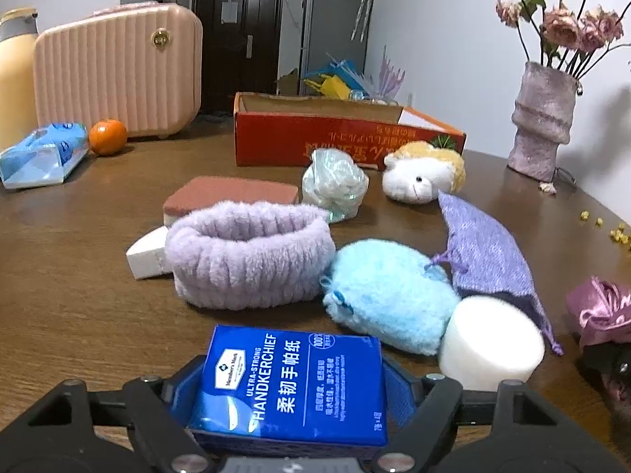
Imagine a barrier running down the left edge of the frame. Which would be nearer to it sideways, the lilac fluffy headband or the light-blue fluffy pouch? the lilac fluffy headband
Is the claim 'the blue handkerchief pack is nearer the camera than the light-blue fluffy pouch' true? yes
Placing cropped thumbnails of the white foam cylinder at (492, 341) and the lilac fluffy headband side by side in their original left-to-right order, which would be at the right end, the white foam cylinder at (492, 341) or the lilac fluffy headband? the white foam cylinder
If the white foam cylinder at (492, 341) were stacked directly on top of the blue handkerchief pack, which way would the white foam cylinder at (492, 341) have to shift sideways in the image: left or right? left
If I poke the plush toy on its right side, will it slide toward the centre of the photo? yes
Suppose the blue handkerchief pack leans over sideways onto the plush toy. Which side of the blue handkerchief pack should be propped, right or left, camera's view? right
